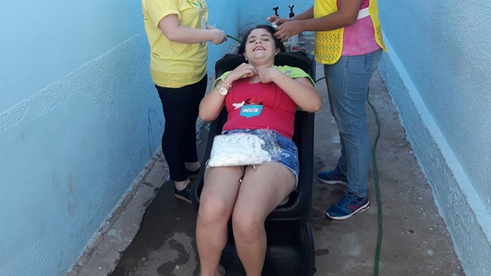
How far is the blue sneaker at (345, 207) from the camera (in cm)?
255.7
